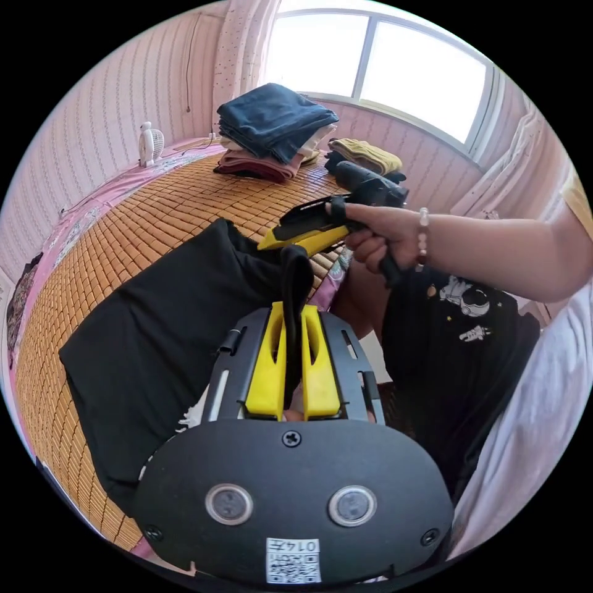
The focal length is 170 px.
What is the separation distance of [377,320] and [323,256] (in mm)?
139

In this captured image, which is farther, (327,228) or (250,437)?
(327,228)

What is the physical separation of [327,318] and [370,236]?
0.134m

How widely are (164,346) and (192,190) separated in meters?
0.470

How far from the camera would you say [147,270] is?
0.214 meters

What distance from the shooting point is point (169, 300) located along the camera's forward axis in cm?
20.1

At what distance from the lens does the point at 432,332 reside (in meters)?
0.171

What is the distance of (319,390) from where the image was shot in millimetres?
67

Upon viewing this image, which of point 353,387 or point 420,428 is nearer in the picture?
point 353,387

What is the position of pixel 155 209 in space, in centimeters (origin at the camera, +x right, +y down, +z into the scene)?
(-40.2, -25.4, 34.1)

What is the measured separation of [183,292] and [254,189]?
0.347 m

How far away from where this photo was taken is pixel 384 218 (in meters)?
0.162

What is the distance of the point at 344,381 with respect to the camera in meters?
0.069

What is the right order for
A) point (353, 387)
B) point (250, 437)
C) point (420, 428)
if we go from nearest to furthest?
point (250, 437)
point (353, 387)
point (420, 428)

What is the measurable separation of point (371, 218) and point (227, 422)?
0.675ft

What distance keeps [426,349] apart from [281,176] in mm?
527

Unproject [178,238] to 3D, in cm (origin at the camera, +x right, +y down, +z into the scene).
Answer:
(-24.1, -12.4, 28.5)

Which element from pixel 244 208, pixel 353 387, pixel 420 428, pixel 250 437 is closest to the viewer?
pixel 250 437

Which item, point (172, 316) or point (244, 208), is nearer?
point (172, 316)

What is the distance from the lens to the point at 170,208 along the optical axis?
34.5 cm

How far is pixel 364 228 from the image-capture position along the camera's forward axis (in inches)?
7.25

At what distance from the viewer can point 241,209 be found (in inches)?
13.66

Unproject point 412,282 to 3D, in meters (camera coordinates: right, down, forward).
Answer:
(0.155, -0.025, 0.209)
